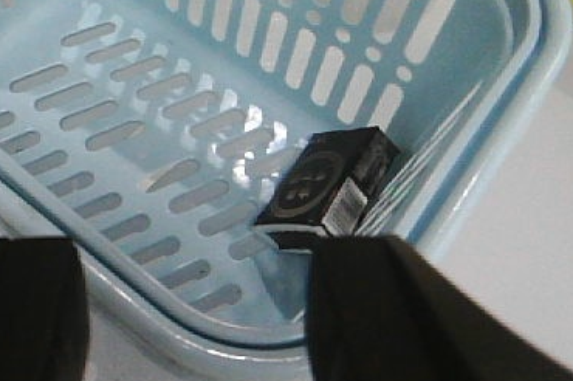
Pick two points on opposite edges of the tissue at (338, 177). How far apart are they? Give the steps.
Real size: about 8.1 cm
Edge pixels: (287, 249), (373, 128)
Apparent size = sqrt((373 - 287)^2 + (249 - 128)^2) = 148 px
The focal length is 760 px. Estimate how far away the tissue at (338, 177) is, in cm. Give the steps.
Depth = focal length * real size / apparent size = 760 * 8.1 / 148 = 41.6 cm
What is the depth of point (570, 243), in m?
0.448
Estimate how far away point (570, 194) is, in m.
0.466
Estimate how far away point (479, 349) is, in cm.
8.1
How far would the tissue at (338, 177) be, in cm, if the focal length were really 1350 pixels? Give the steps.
Depth = focal length * real size / apparent size = 1350 * 8.1 / 148 = 73.9 cm
